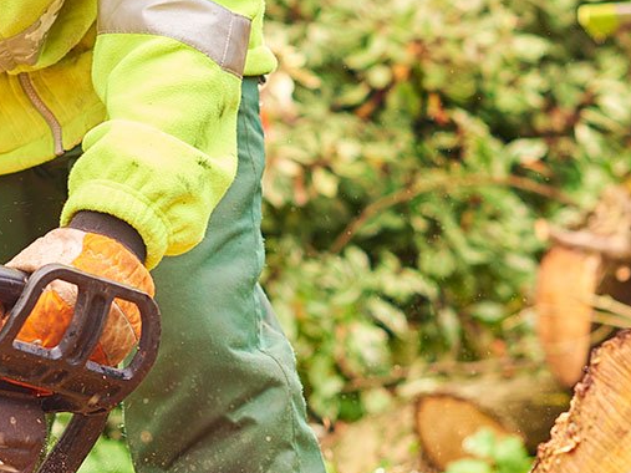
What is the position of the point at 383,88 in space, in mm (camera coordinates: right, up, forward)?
(225, 487, 4918)

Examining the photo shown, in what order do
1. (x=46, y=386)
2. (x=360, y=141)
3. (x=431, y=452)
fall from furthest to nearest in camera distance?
(x=360, y=141) → (x=431, y=452) → (x=46, y=386)

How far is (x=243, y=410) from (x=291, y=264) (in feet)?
7.21

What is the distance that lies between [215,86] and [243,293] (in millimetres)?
400

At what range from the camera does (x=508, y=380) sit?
167 inches

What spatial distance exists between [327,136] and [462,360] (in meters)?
0.86

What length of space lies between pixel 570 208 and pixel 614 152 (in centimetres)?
40

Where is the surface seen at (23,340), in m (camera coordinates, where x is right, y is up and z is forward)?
(-0.33, -0.12, 1.66)

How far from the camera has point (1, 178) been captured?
90.0 inches

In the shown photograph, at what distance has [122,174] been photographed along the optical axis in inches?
70.3

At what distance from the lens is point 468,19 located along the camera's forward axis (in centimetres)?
489

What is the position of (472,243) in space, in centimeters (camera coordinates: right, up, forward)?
(50, -2, 479)

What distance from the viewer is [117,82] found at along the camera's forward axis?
1.88m

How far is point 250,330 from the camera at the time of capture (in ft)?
7.16

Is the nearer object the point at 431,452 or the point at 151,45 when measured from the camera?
the point at 151,45

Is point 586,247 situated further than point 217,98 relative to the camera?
Yes

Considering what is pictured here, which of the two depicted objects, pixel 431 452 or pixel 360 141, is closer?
pixel 431 452

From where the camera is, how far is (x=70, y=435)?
185cm

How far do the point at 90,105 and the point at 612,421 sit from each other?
3.00 ft

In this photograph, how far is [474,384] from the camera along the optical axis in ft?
13.7

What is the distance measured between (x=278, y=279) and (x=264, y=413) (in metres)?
2.17

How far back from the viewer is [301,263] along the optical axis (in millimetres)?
4396

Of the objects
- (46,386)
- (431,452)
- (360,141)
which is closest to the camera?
(46,386)
